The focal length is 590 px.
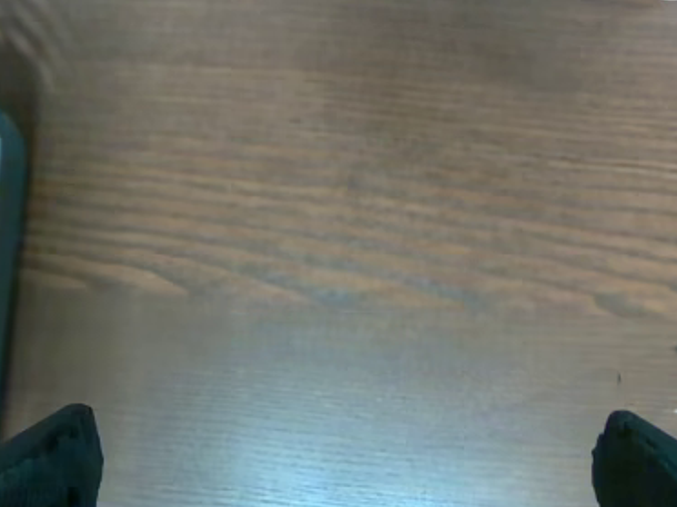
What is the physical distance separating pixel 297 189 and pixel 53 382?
18.7 centimetres

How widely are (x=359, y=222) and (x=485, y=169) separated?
82mm

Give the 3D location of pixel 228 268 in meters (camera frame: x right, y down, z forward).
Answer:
(-0.066, 0.008, 0.358)

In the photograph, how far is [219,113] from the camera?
0.364m

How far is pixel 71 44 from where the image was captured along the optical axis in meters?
0.373

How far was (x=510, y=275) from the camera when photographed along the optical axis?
34.7 centimetres

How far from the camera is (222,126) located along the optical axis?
0.364 m

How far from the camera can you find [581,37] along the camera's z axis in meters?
0.352

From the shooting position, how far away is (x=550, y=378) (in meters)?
0.342

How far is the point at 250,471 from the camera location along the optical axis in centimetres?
35.1

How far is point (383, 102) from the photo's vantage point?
0.358 meters

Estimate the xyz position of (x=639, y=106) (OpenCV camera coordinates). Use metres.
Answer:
(0.182, -0.089, 0.348)

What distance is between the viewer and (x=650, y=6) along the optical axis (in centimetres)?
35.1

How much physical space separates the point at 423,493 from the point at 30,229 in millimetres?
285

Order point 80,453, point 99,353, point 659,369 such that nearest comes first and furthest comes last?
point 80,453 → point 659,369 → point 99,353

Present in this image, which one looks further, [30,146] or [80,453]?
[30,146]

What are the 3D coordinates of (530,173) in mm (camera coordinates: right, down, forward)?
(115, -48, 350)

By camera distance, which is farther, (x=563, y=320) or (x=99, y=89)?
(x=99, y=89)

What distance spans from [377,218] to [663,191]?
0.170 metres

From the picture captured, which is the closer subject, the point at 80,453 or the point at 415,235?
the point at 80,453

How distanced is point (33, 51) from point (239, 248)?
0.185m

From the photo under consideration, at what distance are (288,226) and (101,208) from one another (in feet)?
0.383

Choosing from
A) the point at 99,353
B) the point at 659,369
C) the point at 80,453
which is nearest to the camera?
the point at 80,453
